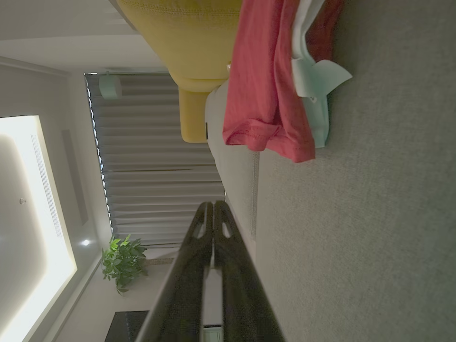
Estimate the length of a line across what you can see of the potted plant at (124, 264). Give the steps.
Physical span: about 64.0 cm
Endpoints: (101, 264), (143, 264)
Span in the image = 143 - 101 = 42 px
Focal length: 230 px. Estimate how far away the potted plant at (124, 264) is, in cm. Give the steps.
Depth = focal length * physical span / span in the image = 230 * 64.0 / 42 = 350.5 cm
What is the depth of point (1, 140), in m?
2.18
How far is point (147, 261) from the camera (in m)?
3.71
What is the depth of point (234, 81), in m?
0.24
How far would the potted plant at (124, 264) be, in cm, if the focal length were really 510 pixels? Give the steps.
Depth = focal length * physical span / span in the image = 510 * 64.0 / 42 = 777.1 cm
